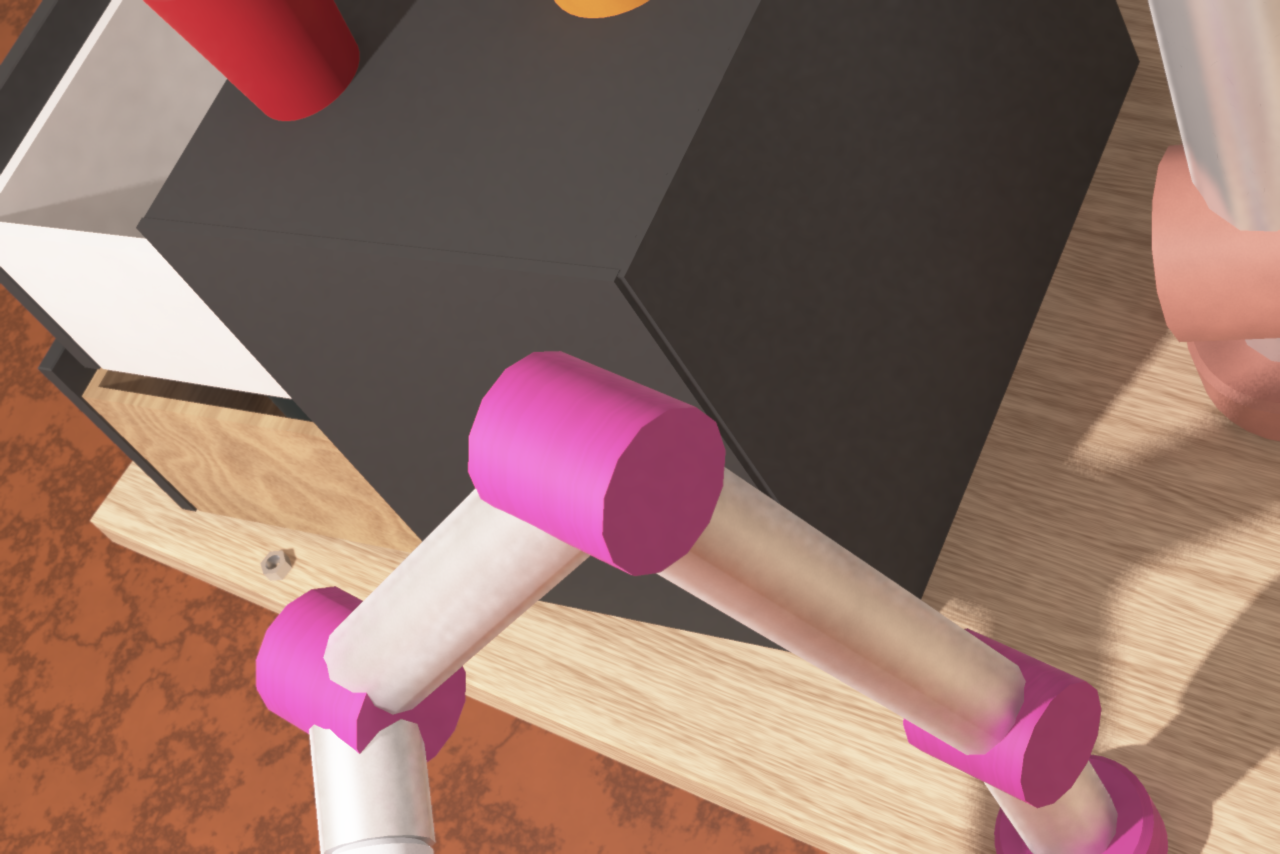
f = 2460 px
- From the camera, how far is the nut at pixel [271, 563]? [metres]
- Maybe 1.51 meters.
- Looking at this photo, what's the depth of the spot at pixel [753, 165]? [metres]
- Somewhere near 1.11 meters.
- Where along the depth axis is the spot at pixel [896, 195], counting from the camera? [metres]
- About 1.22 meters from the camera.
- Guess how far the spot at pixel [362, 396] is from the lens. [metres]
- 1.26 meters or so.
